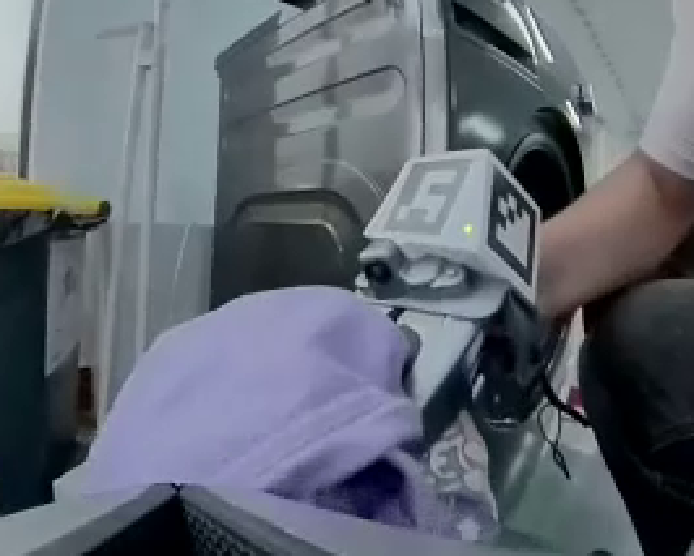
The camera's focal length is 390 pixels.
<question>Pixel (204, 121) is how far from the camera?</question>
<answer>It's roughly 0.944 m from the lens.</answer>
<question>Give me the depth of pixel (450, 335).</question>
<answer>Looks like 0.215 m.</answer>
<question>Find the depth of pixel (517, 314).</question>
<answer>That's 0.224 m.</answer>
<question>When you look at this photo, can you tell me which of the two, pixel (517, 278) or pixel (447, 16), is positioned farther away from the camera that took it?</question>
<answer>Pixel (447, 16) sits farther back.</answer>
